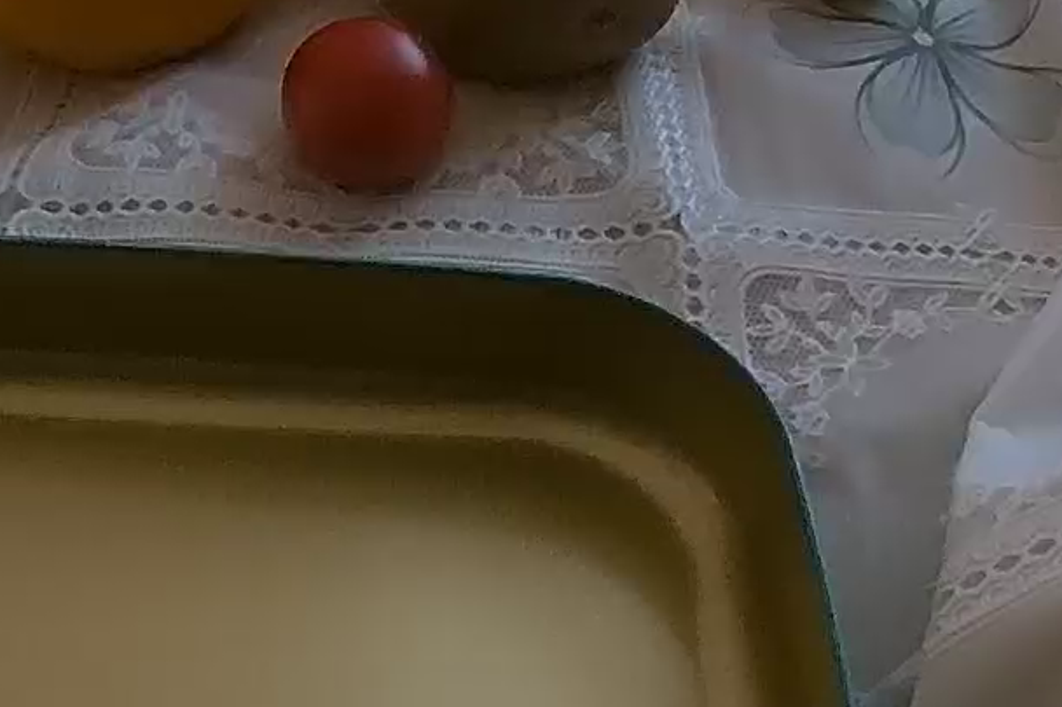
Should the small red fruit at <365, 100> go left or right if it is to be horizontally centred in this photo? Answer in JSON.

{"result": "right"}

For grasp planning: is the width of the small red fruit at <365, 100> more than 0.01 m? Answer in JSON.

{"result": true}

